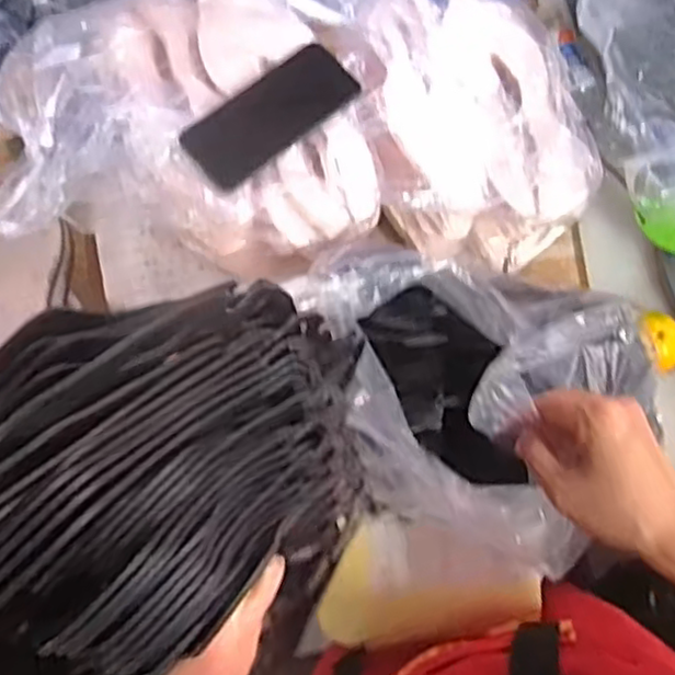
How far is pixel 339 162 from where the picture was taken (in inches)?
26.69

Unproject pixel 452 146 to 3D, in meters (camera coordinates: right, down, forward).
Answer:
(0.112, -0.186, 0.692)

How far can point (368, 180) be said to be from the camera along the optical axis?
0.688 m

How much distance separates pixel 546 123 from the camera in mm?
678

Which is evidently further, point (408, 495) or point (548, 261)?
point (548, 261)

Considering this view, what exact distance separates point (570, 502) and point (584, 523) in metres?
0.013

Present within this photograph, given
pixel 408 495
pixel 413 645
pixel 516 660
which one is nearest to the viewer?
pixel 516 660

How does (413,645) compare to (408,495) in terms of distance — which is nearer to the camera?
(408,495)

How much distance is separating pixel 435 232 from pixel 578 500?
1.142ft

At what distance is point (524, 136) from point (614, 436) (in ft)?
1.146

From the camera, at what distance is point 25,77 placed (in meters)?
0.672

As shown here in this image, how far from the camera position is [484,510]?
0.600 metres

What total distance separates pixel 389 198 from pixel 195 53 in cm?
24.3

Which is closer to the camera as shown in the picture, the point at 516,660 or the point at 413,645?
the point at 516,660

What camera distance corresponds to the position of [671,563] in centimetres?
40.5

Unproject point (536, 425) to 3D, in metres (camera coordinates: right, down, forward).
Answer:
(0.126, 0.052, 0.470)

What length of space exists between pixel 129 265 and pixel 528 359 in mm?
427

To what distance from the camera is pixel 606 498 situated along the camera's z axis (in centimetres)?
42.4

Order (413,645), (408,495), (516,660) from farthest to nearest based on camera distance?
(413,645), (408,495), (516,660)

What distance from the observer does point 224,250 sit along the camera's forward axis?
704 millimetres

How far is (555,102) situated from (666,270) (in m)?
0.204

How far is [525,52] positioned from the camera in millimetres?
694

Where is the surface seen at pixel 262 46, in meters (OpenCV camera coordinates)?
(-0.073, -0.283, 0.695)
